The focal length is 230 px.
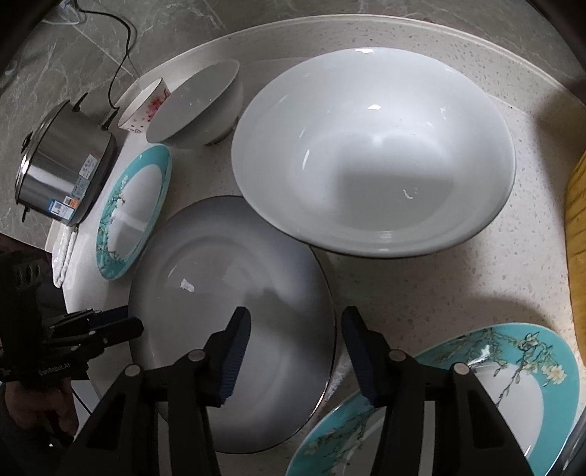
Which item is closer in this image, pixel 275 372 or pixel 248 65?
pixel 275 372

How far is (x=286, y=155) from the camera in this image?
0.152m

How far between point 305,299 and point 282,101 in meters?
0.137

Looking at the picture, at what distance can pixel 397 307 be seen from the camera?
117mm

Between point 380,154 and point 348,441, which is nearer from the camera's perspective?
point 348,441

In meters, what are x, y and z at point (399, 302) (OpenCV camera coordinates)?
(0.061, 0.036, 0.117)

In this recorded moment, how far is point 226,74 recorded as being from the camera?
198mm

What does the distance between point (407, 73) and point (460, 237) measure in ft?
0.447

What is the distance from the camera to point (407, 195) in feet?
0.425

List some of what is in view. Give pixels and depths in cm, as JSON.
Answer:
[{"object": "blossom-printed bowl", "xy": [144, 107], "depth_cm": 26.7}]

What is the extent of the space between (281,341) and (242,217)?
92 mm

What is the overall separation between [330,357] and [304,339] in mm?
20

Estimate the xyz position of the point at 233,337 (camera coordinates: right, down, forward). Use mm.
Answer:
(-26, 42, 90)

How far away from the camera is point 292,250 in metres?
0.147

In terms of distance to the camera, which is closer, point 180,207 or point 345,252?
point 345,252

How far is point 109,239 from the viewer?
10.08 inches

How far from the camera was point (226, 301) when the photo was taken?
161 millimetres

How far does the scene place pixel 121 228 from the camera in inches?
9.97
